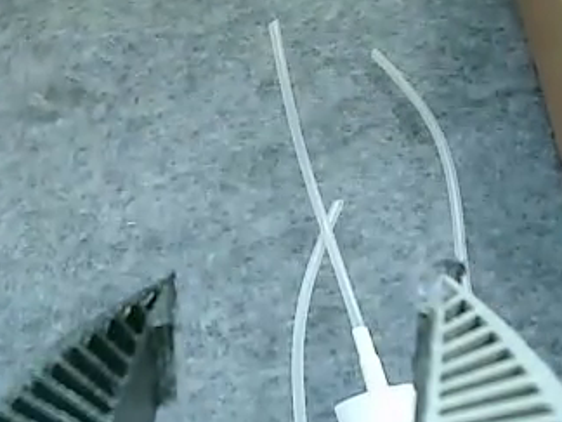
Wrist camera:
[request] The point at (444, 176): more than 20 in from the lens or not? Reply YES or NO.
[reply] NO
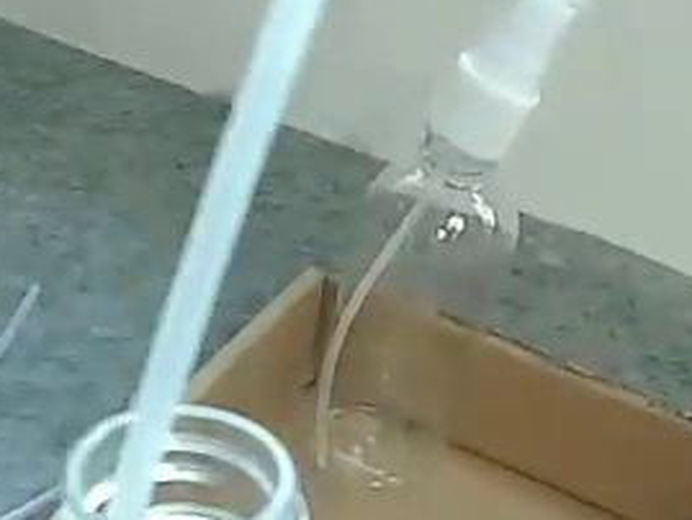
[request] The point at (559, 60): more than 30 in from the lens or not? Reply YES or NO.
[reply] NO
